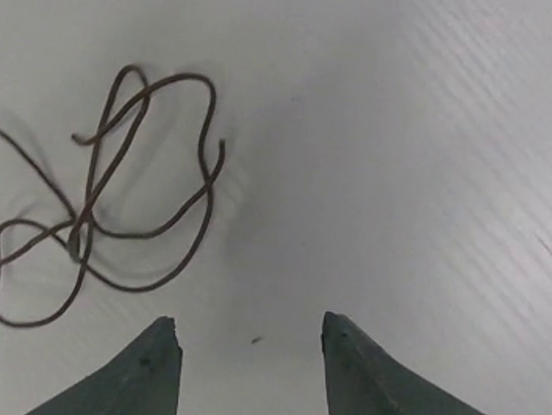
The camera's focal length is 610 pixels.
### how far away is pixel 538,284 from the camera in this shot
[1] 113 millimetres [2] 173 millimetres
2

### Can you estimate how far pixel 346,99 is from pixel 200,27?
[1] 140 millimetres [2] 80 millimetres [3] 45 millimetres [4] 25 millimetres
3

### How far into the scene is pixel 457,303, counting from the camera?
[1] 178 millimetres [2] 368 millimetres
1

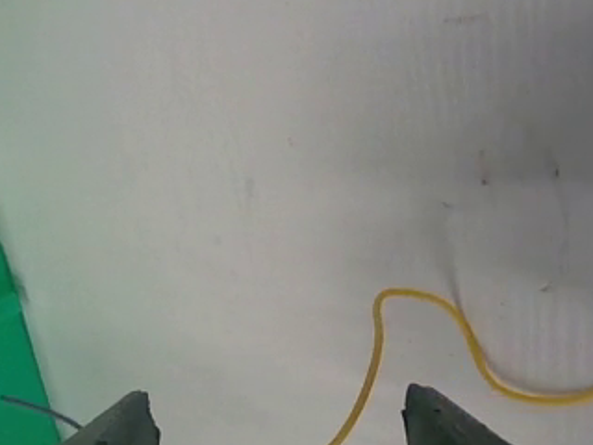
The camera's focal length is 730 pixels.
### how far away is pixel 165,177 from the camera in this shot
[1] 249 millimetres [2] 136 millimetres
1

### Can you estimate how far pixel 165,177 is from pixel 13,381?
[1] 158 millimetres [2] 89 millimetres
1

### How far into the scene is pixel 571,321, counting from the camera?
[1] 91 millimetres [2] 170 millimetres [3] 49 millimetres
2

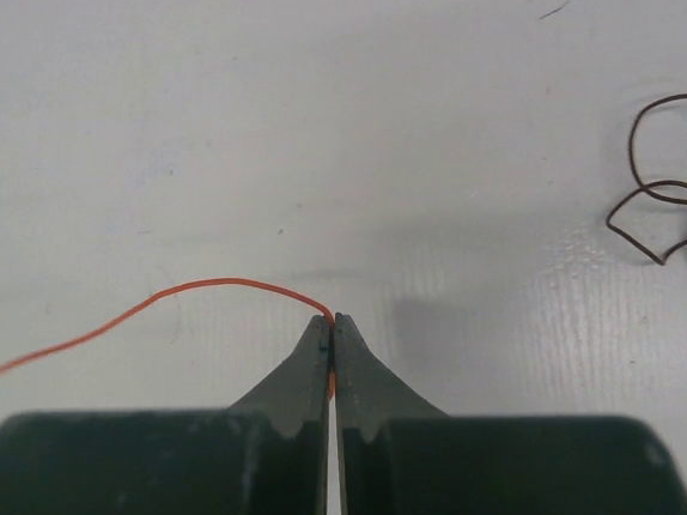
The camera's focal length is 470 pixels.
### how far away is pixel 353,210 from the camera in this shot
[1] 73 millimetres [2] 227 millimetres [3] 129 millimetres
2

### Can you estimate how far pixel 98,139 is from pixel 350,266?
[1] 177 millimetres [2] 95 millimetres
1

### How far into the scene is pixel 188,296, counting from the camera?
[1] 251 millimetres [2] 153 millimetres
1

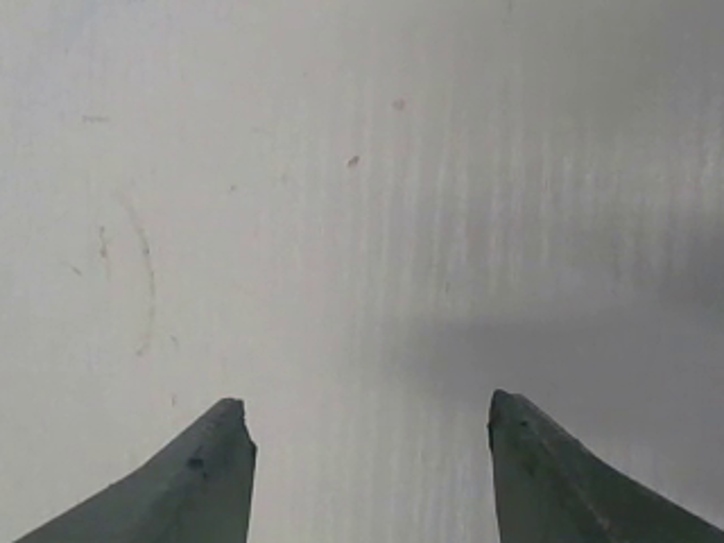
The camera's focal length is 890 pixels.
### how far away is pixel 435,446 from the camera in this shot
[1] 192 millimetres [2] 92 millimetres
1

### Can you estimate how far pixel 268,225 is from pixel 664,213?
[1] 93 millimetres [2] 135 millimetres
1

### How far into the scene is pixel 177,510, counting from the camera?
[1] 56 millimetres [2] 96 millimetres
2

